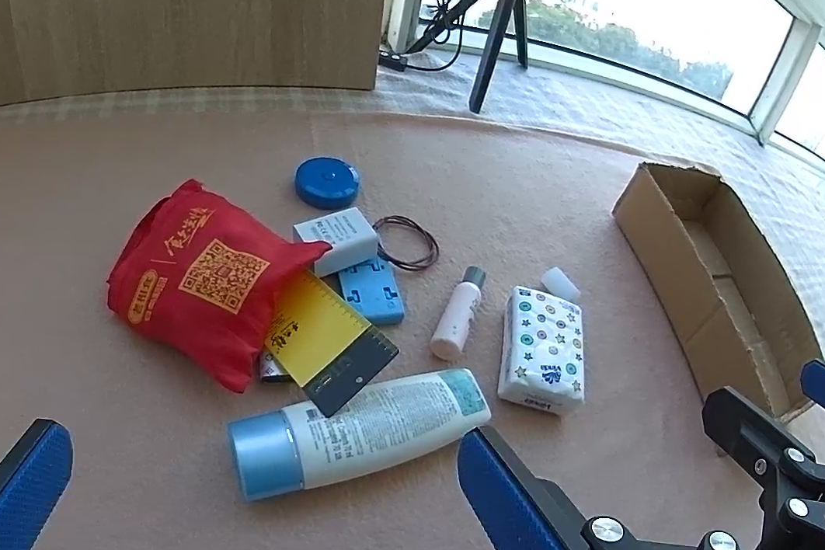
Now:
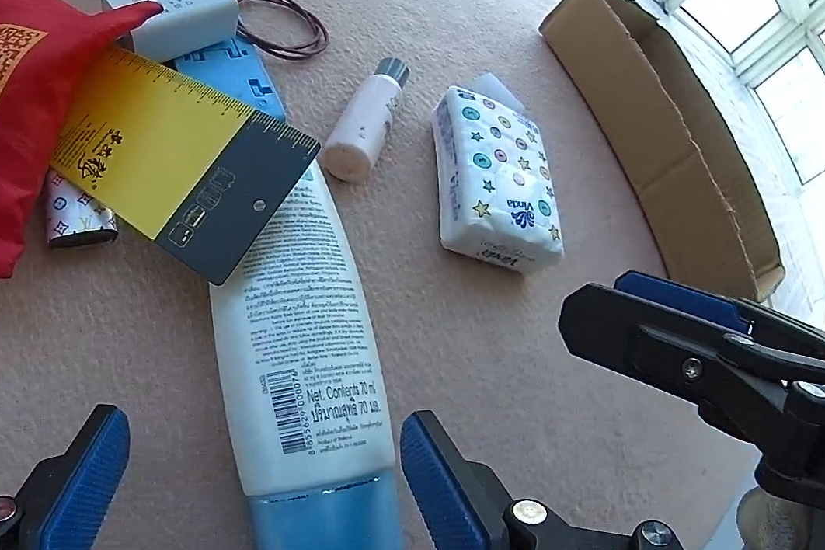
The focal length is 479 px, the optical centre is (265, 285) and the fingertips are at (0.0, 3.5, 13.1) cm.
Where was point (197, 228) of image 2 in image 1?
[325, 385]
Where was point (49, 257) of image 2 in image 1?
[260, 386]
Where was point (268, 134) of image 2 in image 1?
[374, 340]
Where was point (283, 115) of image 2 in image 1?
[404, 312]
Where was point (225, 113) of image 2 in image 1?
[355, 324]
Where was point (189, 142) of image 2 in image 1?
[333, 336]
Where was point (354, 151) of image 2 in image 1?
[448, 343]
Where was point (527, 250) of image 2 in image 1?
[555, 398]
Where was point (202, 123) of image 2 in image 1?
[342, 327]
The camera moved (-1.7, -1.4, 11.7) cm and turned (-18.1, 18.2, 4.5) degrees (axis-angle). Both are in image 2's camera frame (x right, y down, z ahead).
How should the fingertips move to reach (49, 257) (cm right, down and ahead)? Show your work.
Match in image 1: (260, 386)
Lens distortion: too large to triangulate
Estimated depth ≈ 14.3 cm
Right of the camera ≈ -7.0 cm
Down from the camera ≈ -0.9 cm
Offset = (right, down, depth) - fingertips = (-7.0, -0.9, 14.3) - (0.0, 3.5, 13.1) = (-7.0, -4.4, 1.2) cm
Between the fingers? no
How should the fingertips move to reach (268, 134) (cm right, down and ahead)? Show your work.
Match in image 1: (374, 340)
Lens distortion: too large to triangulate
Estimated depth ≈ 13.4 cm
Right of the camera ≈ 0.1 cm
Down from the camera ≈ -4.4 cm
Offset = (right, down, depth) - fingertips = (0.1, -4.4, 13.4) - (0.0, 3.5, 13.1) = (0.1, -7.9, 0.3) cm
Between the fingers? no
